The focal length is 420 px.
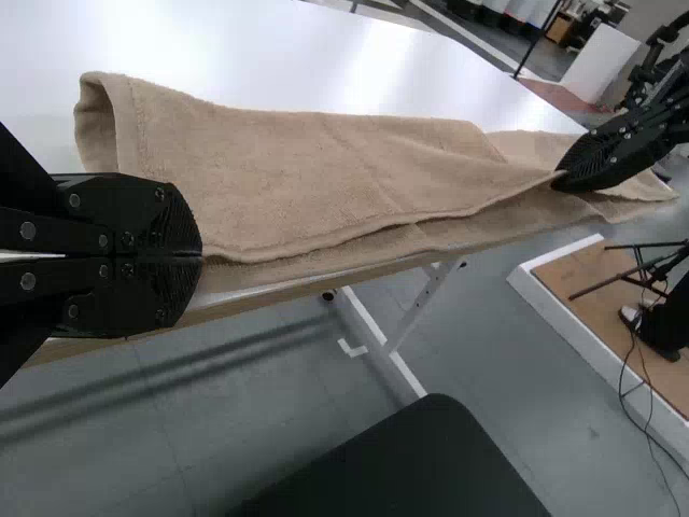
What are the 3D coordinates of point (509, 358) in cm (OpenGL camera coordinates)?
(57.9, -36.2, -146.9)

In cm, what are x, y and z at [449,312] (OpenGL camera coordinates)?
(38.1, -21.1, -152.4)

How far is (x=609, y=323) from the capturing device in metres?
1.671

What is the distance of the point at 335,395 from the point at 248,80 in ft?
2.896

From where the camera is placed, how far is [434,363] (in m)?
1.333

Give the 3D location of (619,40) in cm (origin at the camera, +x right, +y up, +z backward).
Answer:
(358.4, 278.3, -543.7)

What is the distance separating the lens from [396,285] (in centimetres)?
154.0

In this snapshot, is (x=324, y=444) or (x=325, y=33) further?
(x=324, y=444)

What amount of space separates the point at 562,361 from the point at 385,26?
1.331 meters

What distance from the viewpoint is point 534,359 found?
4.959 ft

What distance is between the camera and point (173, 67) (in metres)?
0.392

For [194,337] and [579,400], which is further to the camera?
[579,400]

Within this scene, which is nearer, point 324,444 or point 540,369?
point 324,444

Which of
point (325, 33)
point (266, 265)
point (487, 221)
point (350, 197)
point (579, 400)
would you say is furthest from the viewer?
point (579, 400)

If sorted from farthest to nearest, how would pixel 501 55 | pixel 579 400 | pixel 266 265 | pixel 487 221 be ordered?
1. pixel 501 55
2. pixel 579 400
3. pixel 487 221
4. pixel 266 265

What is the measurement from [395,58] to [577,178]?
401 millimetres

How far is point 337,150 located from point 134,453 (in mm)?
830

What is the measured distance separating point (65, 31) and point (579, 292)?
184.6 centimetres

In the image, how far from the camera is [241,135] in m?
0.315

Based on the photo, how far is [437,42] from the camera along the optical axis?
2.940ft

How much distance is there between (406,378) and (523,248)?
1.182m

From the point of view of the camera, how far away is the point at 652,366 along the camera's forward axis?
1.567m

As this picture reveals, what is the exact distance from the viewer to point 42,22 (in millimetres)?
362
